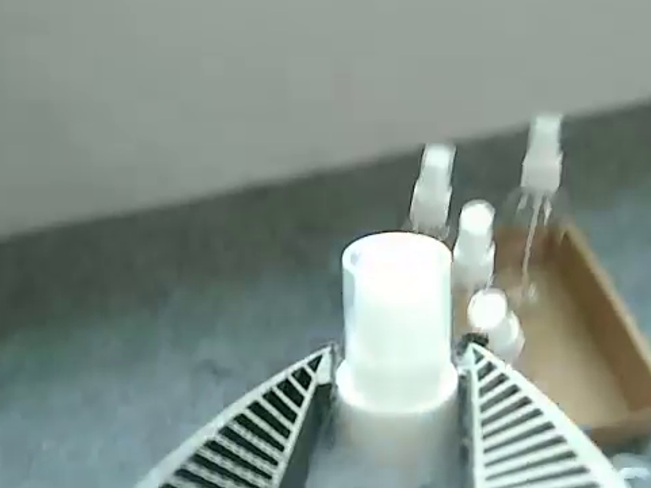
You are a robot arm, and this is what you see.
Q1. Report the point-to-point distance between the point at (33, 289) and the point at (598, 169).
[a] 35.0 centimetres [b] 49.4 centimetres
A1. [b]

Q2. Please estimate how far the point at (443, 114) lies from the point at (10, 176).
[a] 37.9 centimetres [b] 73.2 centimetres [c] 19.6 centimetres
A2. [a]

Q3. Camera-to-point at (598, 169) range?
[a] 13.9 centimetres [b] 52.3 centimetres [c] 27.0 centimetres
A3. [b]

